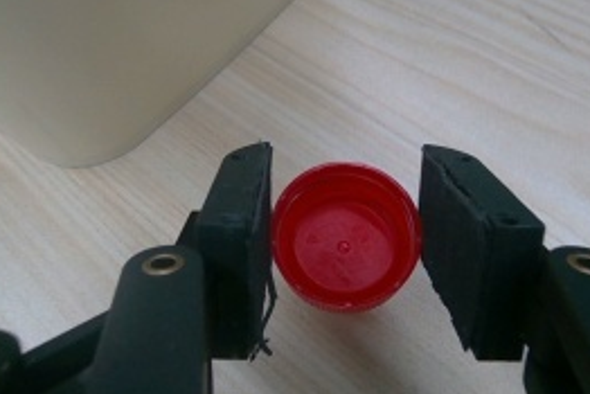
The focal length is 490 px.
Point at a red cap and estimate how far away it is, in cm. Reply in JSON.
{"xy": [345, 224], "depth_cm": 9.9}
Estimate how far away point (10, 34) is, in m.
0.109
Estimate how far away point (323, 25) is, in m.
0.185
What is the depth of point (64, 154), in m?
0.149
